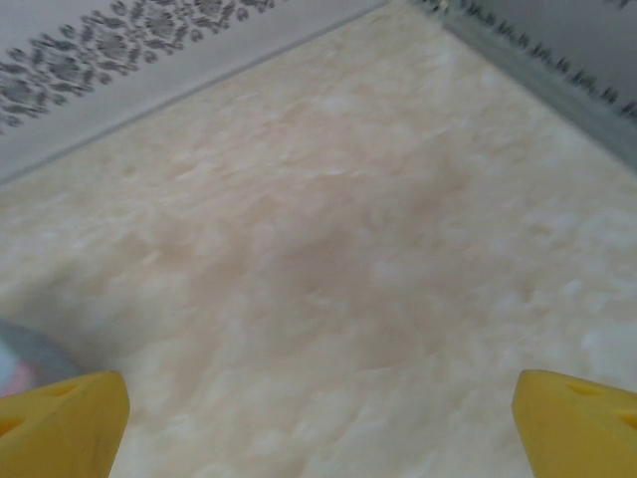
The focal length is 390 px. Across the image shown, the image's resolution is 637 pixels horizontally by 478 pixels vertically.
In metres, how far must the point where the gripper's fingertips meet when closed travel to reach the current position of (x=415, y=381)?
0.16

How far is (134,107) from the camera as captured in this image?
0.48 m

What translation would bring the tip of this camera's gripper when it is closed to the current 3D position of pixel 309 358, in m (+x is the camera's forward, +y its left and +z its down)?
(0.164, 0.007, 0.041)

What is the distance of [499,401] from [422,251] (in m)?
0.11

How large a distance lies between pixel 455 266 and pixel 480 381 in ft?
0.25

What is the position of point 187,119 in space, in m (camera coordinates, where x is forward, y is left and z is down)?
(0.443, 0.149, -0.140)

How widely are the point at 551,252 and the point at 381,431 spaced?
0.16m

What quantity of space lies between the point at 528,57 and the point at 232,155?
317mm

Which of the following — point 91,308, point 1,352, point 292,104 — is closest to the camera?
point 1,352

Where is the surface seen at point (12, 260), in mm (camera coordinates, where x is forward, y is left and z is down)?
(385, 304, 17)

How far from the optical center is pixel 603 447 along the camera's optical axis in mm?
66

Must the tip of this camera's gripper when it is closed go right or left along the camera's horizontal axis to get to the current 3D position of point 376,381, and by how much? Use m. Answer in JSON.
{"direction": "right", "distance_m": 0.035}

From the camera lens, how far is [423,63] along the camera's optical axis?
395 millimetres

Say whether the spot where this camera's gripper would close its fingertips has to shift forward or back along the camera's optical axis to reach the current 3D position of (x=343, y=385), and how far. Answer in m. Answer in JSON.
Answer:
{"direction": "forward", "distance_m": 0.149}

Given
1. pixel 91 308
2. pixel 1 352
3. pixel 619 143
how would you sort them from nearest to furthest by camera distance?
pixel 1 352
pixel 619 143
pixel 91 308

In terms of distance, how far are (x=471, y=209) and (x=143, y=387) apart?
0.27 meters

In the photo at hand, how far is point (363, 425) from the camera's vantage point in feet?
0.74

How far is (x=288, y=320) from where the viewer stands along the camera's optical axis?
276 mm

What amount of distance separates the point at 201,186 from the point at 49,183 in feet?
0.68

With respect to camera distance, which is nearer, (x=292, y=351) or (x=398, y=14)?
(x=292, y=351)

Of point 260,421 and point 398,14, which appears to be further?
point 398,14

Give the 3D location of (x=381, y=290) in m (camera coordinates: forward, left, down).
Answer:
(0.271, -0.043, 0.032)

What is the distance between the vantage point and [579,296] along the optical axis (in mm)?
236

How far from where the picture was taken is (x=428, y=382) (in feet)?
0.76

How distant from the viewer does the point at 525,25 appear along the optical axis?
16.18 inches

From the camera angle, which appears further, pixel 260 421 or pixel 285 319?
pixel 285 319

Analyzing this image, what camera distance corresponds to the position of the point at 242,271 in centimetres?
30.9
